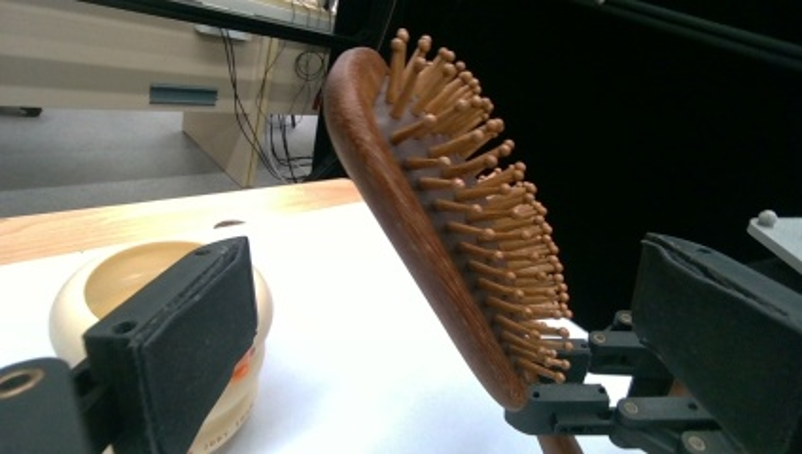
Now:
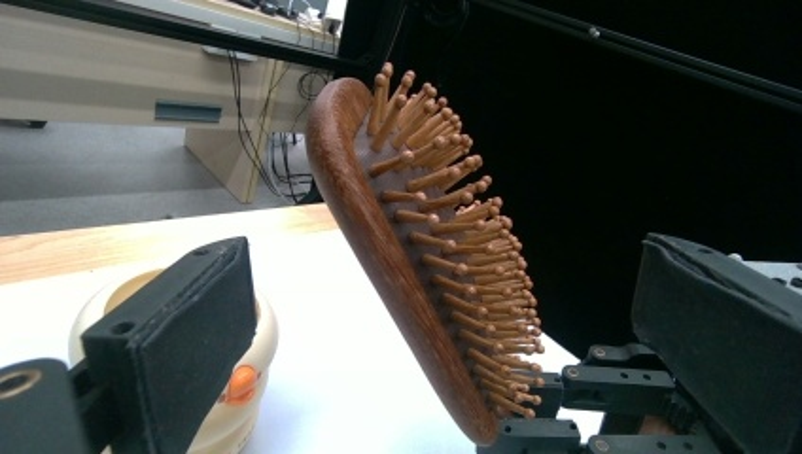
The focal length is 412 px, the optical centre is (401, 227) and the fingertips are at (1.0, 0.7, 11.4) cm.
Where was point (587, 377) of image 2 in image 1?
[614, 342]
